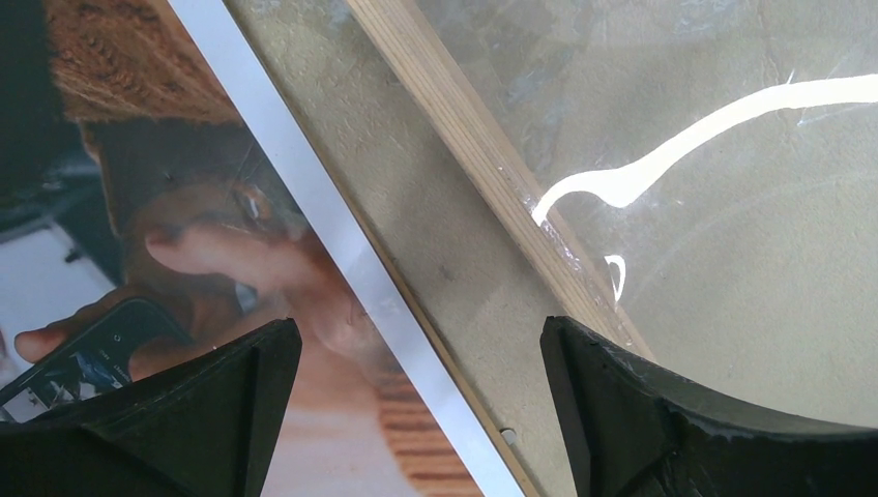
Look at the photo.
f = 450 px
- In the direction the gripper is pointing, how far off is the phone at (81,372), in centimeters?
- 0.7 centimetres.
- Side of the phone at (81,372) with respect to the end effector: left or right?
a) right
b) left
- b) left
